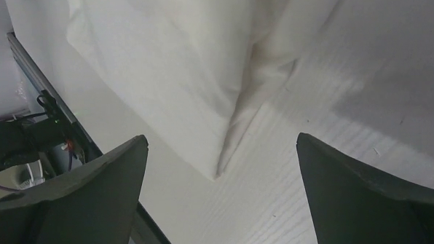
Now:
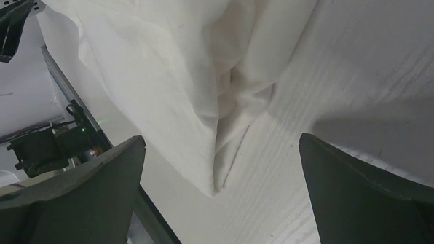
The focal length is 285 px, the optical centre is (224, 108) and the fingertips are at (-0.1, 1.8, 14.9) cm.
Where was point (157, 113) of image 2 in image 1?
[165, 91]
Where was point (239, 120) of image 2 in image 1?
[253, 98]
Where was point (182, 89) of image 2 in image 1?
[203, 62]
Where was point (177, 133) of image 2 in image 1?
[188, 111]
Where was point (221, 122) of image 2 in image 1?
[239, 97]
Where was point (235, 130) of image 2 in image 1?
[248, 108]
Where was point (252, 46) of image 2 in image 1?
[282, 18]
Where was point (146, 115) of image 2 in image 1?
[151, 95]
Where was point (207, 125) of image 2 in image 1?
[227, 99]
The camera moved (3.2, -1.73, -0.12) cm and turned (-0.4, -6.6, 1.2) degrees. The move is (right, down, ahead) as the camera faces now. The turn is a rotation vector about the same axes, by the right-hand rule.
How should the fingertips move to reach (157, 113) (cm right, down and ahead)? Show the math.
Match in image 1: (165, 91)
Lens distortion: small
Without the rotation = (165, 91) rotated by (0.4, 6.6, -1.2) degrees = (198, 90)
Shift in x = 198 - 157 = 41 px
Pixels from centre = 198 - 224 = -26 px
Depth = (focal length * move right - pixels from centre * move ahead) / shift = (285 * 3.2 - (-26) * (-0.12)) / 41 = (912 - 3.12) / 41 = 908.88 / 41 = 22.2 cm
Right of the camera = (x - centre x) * depth / focal length = (157 - 224) * 22.2 / 285 = -5.2 cm
Down from the camera = (y - centre y) * depth / focal length = (113 - 108) * 22.2 / 285 = 0.4 cm
From the fingertips = (right, down, depth) - fingertips = (-5.2, 0.4, 22.2) - (-0.1, 1.8, 14.9) = (-5.1, -1.4, 7.3) cm
Is that point where the fingertips would close? no
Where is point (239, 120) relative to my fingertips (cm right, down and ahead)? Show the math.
Match in image 1: (253, 98)
Lens distortion: small
Without the rotation = (253, 98) rotated by (0.4, 6.6, -1.2) degrees = (286, 95)
Shift in x = 286 - 239 = 47 px
Pixels from centre = 286 - 224 = 62 px
Depth = (focal length * move right - pixels from centre * move ahead) / shift = (285 * 3.2 - 62 * (-0.12)) / 47 = (912 - (-7.44)) / 47 = 919.44 / 47 = 19.6 cm
Right of the camera = (x - centre x) * depth / focal length = (239 - 224) * 19.6 / 285 = 1.0 cm
Down from the camera = (y - centre y) * depth / focal length = (120 - 108) * 19.6 / 285 = 0.8 cm
From the fingertips = (right, down, depth) - fingertips = (1.0, 0.8, 19.6) - (-0.1, 1.8, 14.9) = (1.1, -1.0, 4.7) cm
Is that point where the fingertips would close? no
